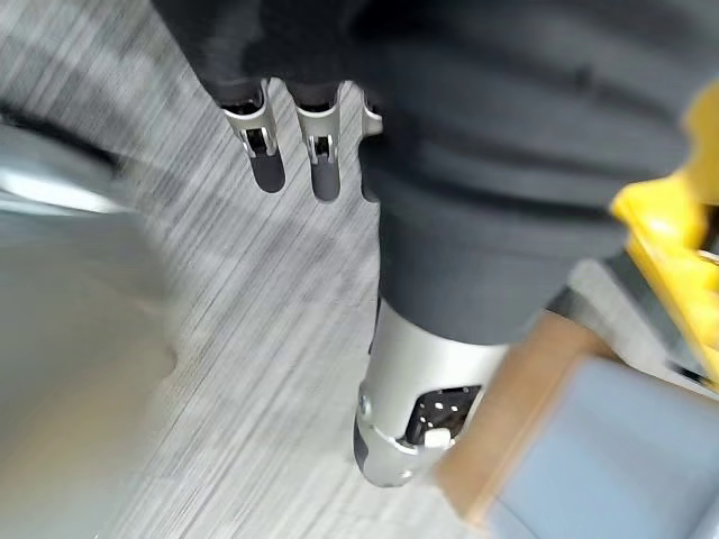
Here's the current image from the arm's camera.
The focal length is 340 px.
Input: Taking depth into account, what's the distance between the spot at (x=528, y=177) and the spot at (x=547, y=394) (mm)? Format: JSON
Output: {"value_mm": 819}
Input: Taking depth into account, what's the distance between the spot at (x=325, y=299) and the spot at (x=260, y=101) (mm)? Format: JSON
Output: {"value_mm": 582}
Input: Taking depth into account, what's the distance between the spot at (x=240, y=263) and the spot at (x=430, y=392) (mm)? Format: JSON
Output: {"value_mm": 576}
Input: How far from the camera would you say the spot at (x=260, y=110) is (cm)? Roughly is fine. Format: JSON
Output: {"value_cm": 13}
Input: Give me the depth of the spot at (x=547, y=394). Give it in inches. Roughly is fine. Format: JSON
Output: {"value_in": 29}
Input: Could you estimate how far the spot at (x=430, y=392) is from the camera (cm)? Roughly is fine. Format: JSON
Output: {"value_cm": 10}
